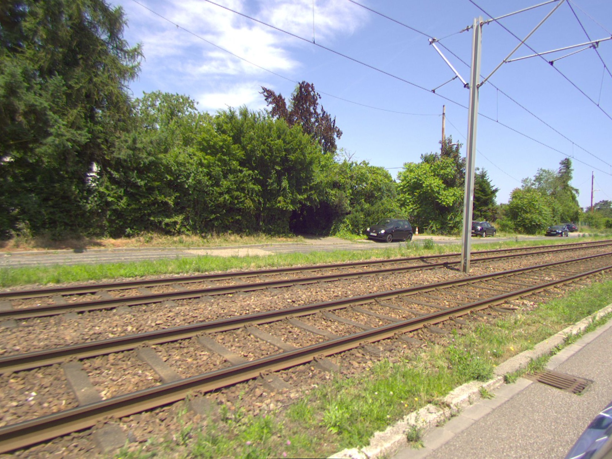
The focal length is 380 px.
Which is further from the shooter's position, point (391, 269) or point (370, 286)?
point (391, 269)

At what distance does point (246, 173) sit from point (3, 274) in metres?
12.4

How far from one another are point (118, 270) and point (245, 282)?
2.90 meters

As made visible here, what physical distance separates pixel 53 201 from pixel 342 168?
15.8 m

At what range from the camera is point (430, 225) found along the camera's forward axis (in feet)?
108

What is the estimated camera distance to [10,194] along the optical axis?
1369 centimetres

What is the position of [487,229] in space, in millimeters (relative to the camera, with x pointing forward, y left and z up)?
(36612, -17525, -14)

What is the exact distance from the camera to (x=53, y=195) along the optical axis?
14249mm

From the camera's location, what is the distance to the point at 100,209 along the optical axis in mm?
15389

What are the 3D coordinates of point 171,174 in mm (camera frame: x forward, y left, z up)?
(18069, 6394, 2535)

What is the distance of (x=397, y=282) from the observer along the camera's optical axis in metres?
8.92

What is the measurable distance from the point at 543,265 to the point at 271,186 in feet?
41.3

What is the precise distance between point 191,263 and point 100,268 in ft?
6.70

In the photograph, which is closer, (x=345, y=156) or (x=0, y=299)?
(x=0, y=299)

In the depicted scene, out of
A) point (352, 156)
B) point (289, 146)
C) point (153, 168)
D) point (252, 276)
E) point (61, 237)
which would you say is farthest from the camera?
point (352, 156)

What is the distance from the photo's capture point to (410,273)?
10.6 meters

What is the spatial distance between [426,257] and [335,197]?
10596 millimetres

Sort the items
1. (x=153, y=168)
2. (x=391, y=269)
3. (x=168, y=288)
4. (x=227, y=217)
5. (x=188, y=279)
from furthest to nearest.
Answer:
(x=227, y=217), (x=153, y=168), (x=391, y=269), (x=188, y=279), (x=168, y=288)

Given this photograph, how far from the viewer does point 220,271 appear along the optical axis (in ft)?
32.1

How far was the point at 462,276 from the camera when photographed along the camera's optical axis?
34.5 ft

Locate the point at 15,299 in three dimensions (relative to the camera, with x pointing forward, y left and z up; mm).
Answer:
(6459, 4915, -1136)

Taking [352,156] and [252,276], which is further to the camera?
[352,156]

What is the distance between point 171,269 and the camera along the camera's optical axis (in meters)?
9.21
